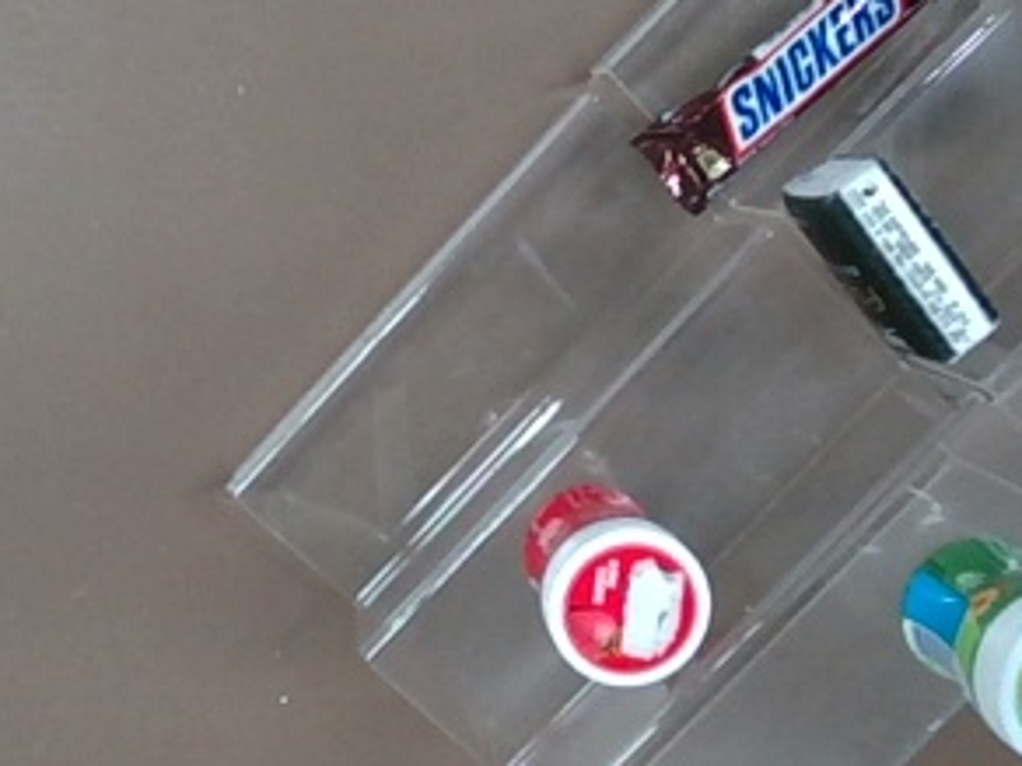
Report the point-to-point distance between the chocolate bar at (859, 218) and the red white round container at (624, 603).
14.6 cm
